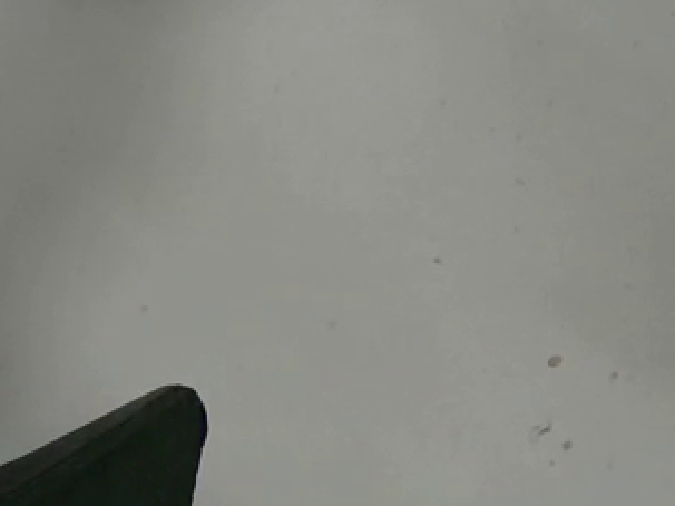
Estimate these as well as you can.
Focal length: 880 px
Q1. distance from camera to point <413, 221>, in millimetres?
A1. I'd estimate 387 mm.

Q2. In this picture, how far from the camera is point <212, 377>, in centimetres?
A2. Its depth is about 42.2 cm.

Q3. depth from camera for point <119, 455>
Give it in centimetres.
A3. 12.1 cm, roughly.

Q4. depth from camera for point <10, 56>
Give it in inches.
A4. The depth is 23.1 in.

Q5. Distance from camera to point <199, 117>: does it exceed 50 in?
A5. no

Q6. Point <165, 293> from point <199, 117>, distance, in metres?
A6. The distance is about 0.095 m.

